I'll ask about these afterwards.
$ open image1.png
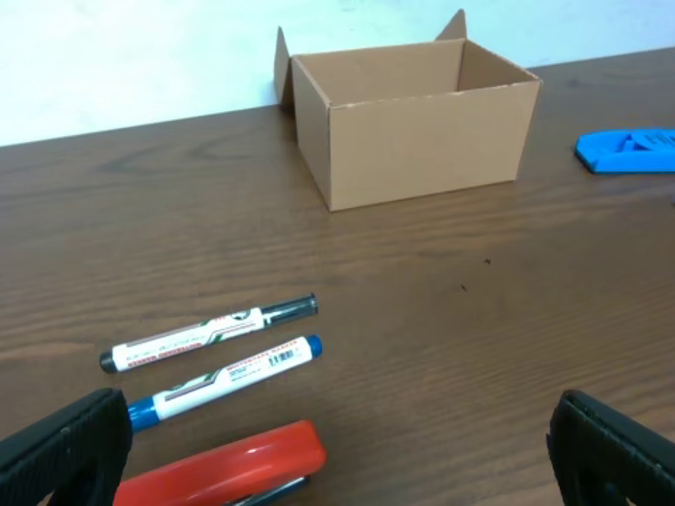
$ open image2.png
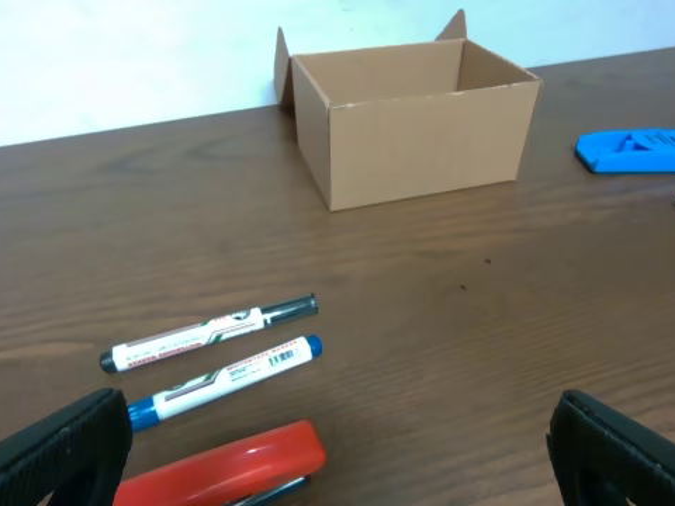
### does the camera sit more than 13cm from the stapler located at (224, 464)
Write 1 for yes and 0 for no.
1

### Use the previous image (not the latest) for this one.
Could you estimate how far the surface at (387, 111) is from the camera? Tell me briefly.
The surface at (387, 111) is at a depth of 35.8cm.

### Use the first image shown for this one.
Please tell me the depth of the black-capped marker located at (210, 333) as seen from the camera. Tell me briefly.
The black-capped marker located at (210, 333) appears at a camera distance of 29.2cm.

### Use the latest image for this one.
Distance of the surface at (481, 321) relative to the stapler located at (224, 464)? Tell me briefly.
The Euclidean distance from the stapler located at (224, 464) to the surface at (481, 321) measures 19.0cm.

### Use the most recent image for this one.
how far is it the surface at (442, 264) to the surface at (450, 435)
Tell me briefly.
distance from the surface at (442, 264) to the surface at (450, 435) is roughly 14.2cm

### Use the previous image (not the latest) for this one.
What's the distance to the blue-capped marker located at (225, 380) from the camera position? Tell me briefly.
The blue-capped marker located at (225, 380) lies at roughly 26.4cm from the camera.

